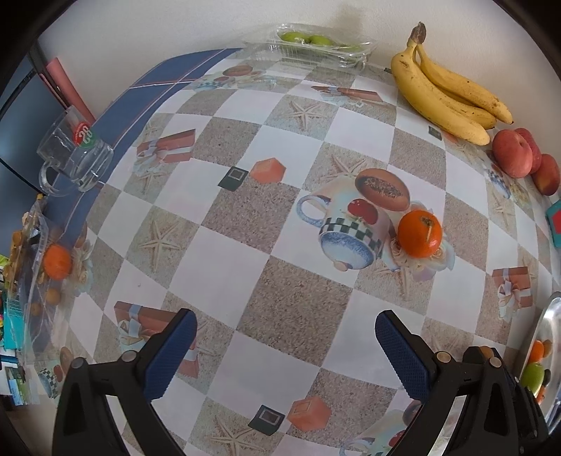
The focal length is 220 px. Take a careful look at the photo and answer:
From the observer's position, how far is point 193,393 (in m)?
0.130

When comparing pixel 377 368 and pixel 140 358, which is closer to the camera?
pixel 140 358

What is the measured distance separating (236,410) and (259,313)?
8.0 centimetres

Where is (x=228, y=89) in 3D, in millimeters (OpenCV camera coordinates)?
(-76, -214, 229)

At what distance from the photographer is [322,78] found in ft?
0.764

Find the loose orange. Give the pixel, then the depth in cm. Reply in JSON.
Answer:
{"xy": [419, 233], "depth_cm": 12.9}

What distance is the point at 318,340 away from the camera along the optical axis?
13.9cm

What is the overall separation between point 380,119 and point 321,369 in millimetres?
255

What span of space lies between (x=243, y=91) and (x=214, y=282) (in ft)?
0.795

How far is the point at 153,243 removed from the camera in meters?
0.171

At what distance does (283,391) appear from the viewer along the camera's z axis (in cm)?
12.9

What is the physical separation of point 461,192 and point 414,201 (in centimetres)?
7.1

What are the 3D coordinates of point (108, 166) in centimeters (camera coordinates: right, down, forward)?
(-25.1, -11.5, 21.4)

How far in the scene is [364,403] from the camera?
12.1 cm

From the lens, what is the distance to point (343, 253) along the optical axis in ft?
0.517

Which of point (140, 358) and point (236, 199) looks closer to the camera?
point (140, 358)

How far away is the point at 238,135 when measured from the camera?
0.199 metres

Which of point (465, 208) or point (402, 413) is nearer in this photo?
point (402, 413)
